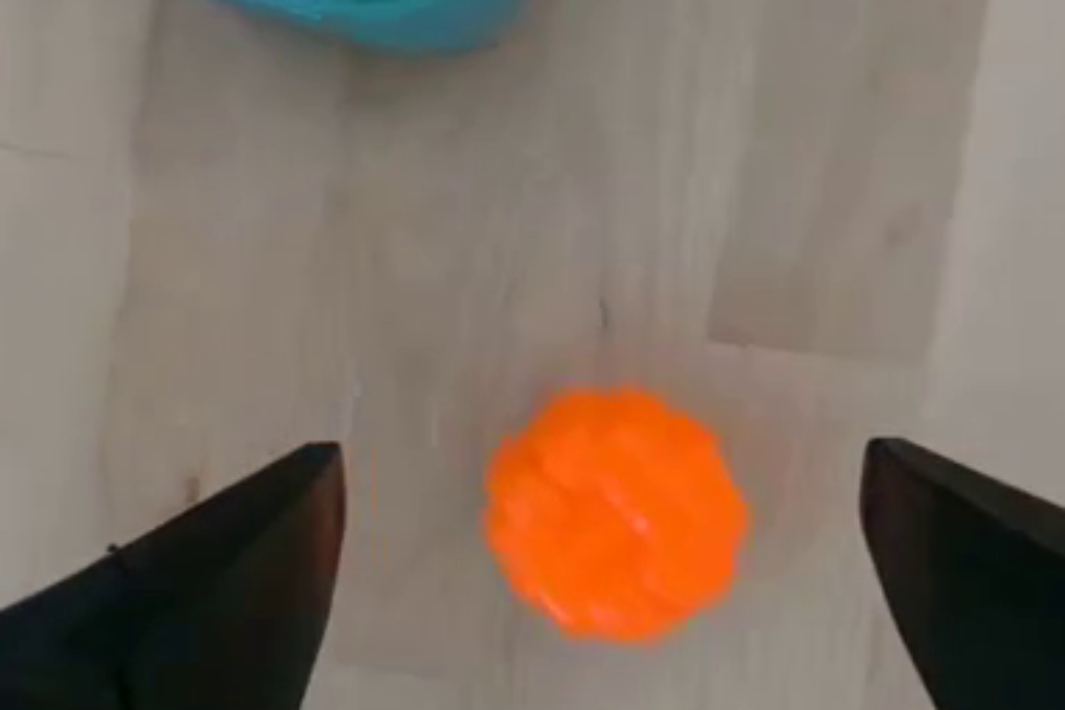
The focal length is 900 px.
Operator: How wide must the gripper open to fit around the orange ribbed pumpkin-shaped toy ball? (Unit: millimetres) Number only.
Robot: 53
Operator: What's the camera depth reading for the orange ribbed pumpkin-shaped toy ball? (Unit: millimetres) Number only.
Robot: 189
